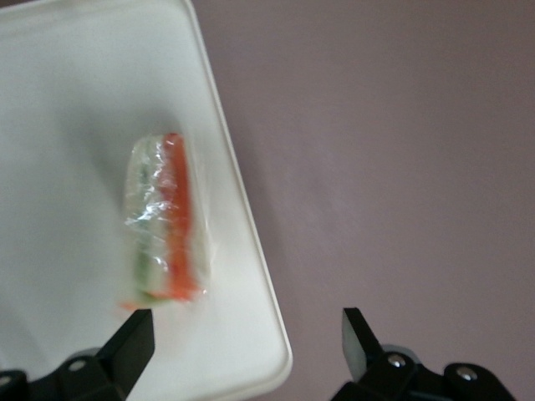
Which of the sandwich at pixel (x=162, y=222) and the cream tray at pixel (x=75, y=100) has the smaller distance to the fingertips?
The sandwich
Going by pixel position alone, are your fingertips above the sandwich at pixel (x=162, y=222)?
No
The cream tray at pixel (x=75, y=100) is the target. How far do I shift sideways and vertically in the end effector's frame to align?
Left 5.9 inches; up 4.8 inches
